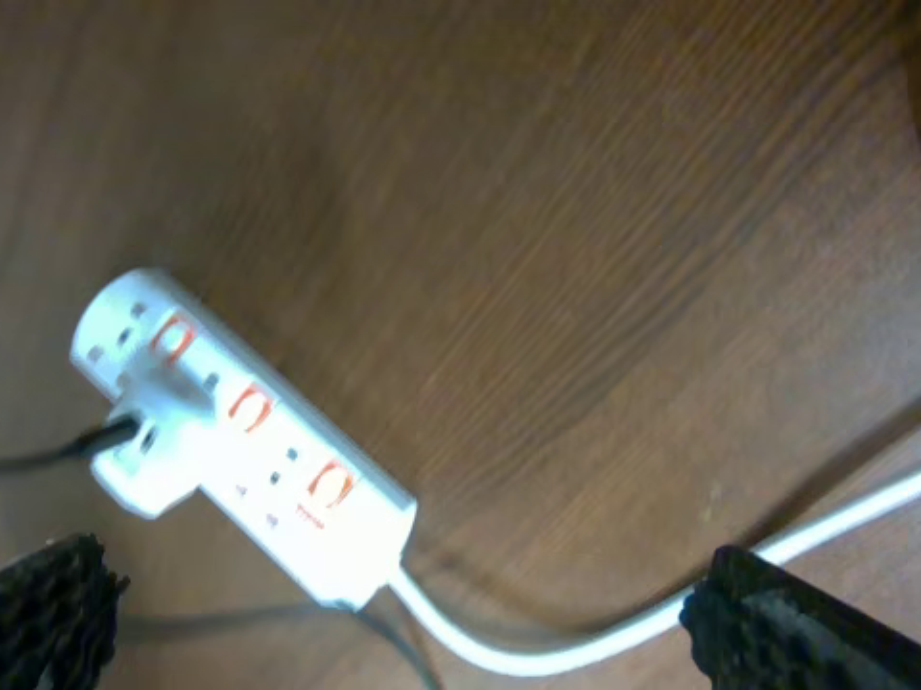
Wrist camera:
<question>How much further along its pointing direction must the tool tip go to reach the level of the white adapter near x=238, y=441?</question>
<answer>Along where the gripper points, the separation between its tips and the white adapter near x=238, y=441 is 18.4 centimeters.</answer>
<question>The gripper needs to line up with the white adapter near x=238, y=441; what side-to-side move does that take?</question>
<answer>To line the gripper up with the white adapter near x=238, y=441, it needs to move 8.5 centimeters to the left.</answer>
